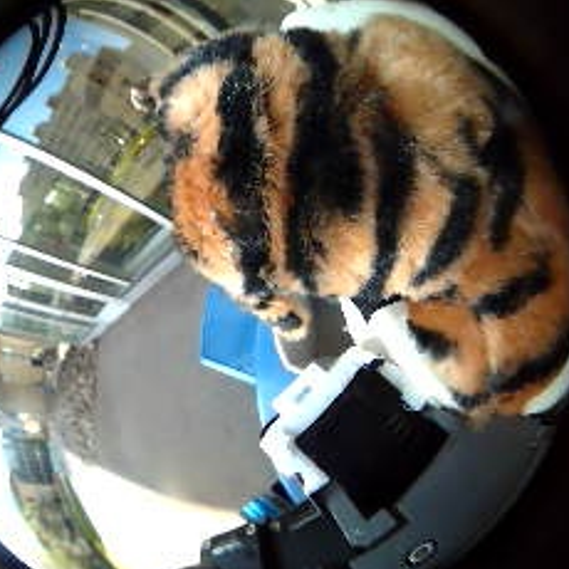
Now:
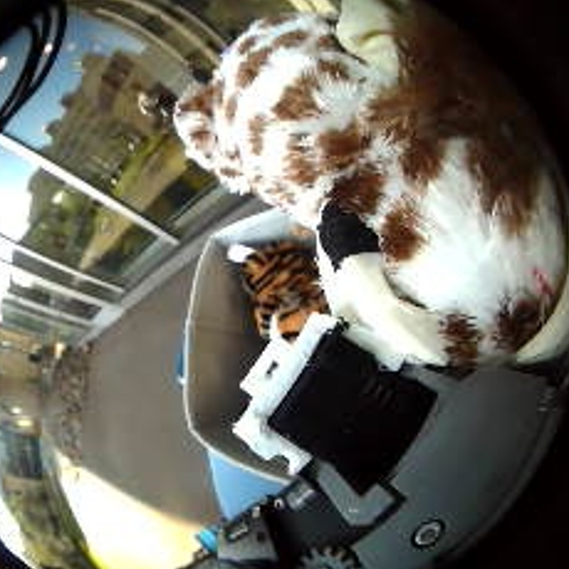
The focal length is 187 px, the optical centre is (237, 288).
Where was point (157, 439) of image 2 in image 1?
[173, 429]
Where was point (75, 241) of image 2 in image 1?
[71, 239]
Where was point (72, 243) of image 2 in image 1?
[69, 242]
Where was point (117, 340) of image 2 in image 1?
[124, 335]
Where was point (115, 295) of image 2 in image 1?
[119, 289]
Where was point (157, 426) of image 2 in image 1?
[172, 417]
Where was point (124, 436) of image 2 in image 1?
[138, 431]
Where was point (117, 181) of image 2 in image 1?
[120, 174]
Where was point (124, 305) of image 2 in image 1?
[129, 299]
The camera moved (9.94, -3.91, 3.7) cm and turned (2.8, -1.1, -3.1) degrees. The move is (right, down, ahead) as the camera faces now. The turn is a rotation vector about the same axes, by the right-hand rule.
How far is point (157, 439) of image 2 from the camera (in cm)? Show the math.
In image 1: (173, 429)
Lens distortion: too large to triangulate
Depth by eye ~ 133.3 cm
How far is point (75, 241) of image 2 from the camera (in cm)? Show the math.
In image 1: (71, 239)
Lens distortion: too large to triangulate
Depth by eye ~ 144.1 cm
